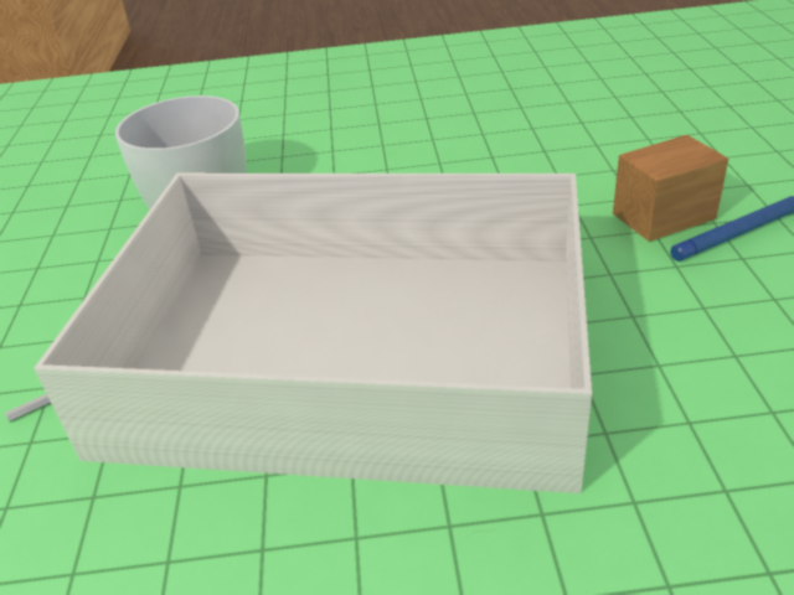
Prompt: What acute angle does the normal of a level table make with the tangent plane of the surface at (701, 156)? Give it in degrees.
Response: 89°

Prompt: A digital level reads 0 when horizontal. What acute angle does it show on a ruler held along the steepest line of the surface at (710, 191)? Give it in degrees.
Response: 90°

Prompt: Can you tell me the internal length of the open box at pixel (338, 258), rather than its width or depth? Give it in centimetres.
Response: 22.7 centimeters

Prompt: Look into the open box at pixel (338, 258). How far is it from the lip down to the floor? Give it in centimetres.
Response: 5.8 centimeters

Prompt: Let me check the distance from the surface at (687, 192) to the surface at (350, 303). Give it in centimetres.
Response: 21.0 centimeters

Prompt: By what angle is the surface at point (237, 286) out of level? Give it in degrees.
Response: 0°

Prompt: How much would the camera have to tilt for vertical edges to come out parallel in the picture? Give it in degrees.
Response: 38°

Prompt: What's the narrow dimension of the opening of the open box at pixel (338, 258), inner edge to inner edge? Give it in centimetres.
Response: 16.5 centimeters

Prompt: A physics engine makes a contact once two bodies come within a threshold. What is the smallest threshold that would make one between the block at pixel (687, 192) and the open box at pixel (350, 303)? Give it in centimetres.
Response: 5.2 centimeters

